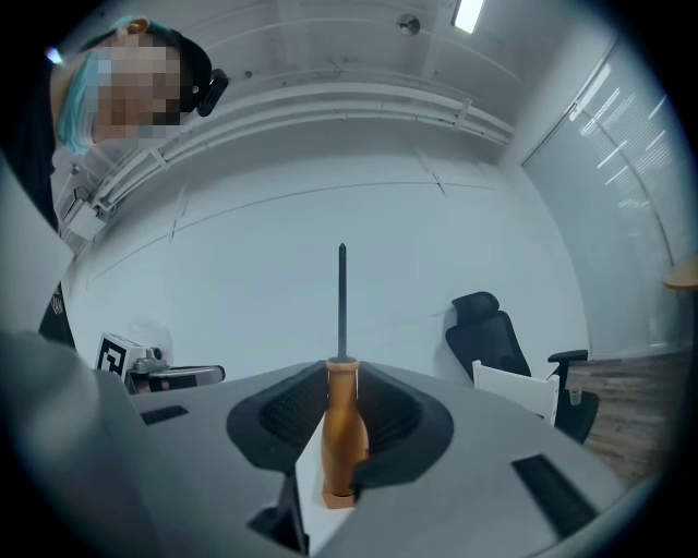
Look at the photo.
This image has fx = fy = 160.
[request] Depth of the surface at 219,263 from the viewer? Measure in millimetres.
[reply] 1007 millimetres
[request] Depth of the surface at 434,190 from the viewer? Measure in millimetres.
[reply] 1250 millimetres
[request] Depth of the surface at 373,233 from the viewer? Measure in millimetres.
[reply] 1100 millimetres
